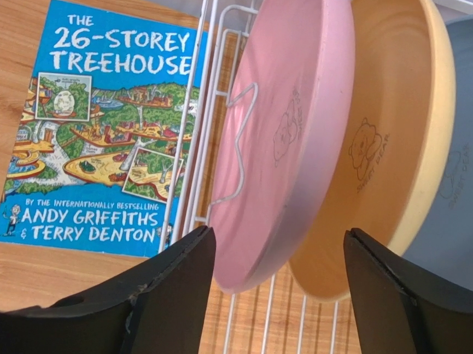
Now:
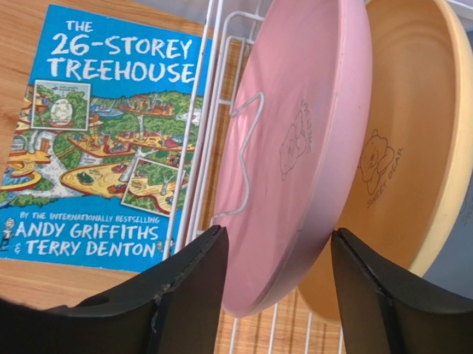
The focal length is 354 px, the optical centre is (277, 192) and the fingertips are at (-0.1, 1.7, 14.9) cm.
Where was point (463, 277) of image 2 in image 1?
[450, 258]
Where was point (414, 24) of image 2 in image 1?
[402, 15]
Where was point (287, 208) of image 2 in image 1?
[279, 193]
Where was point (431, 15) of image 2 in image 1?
[416, 6]
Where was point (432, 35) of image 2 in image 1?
[417, 26]
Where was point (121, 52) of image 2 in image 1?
[121, 45]
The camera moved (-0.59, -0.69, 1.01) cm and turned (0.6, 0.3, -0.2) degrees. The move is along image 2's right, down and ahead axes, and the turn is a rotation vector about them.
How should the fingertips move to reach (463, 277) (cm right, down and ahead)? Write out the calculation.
In image 1: (450, 258)
Lens distortion: small, but the point shifts too little to triangulate reliably
Depth by eye ≈ 21.5 cm
Right of the camera = (x - centre x) × depth / focal length = (463 - 277) × 21.5 / 354 = 11.3 cm
Down from the camera = (y - centre y) × depth / focal length = (277 - 192) × 21.5 / 354 = 5.2 cm
Offset = (right, down, depth) - fingertips = (11.3, 5.2, 21.5) - (-0.1, 1.7, 14.9) = (11.4, 3.5, 6.6) cm
Between the fingers? no
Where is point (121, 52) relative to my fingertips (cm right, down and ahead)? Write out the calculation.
In image 1: (121, 45)
Lens distortion: small
Corrected for the turn = (121, 45) rotated by (-0.6, -0.3, 0.2) degrees = (120, 48)
Shift in y = 48 - 52 = -4 px, too small to triangulate
Depth by eye ≈ 28.0 cm
Right of the camera ≈ -12.5 cm
Down from the camera ≈ -11.2 cm
Offset = (right, down, depth) - fingertips = (-12.5, -11.2, 28.0) - (-0.1, 1.7, 14.9) = (-12.4, -12.9, 13.1) cm
Between the fingers? no
